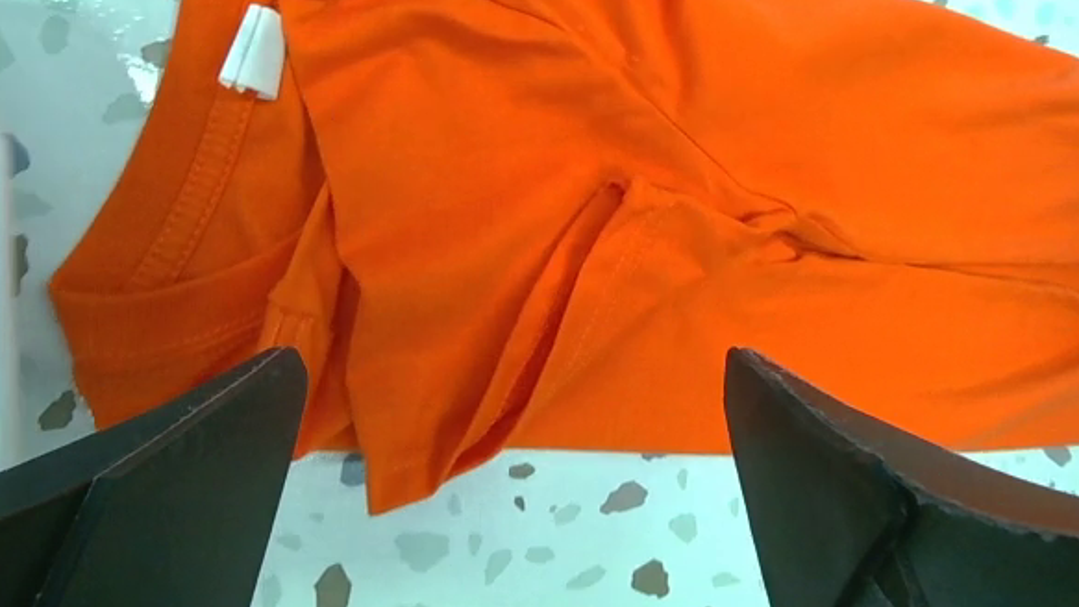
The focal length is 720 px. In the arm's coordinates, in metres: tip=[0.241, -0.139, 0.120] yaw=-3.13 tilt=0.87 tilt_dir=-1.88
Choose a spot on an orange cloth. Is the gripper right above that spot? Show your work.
Orange cloth: at (582, 147)
Where the gripper would land: (417, 309)
Offset right in the picture ≈ 0.064 m
Offset up in the picture ≈ 0.057 m
Picture right, in the arm's axes = (cos(yaw), sin(yaw)) = (cos(-3.13), sin(-3.13)) = (-1.000, -0.012)
Picture up, in the arm's axes = (-sin(yaw), cos(yaw)) = (0.012, -1.000)
Move = offset right · picture right + offset up · picture up = 0.064 · (-1.000, -0.012) + 0.057 · (0.012, -1.000) = (-0.063, -0.058) m
New position = tip + move = (0.241, -0.139) + (-0.063, -0.058) = (0.178, -0.197) m
Distance to move = √((-0.063)² + (-0.058)²) = 0.086 m
Lined up (within 0.02 m)? 0.086 ≥ 0.02, so no
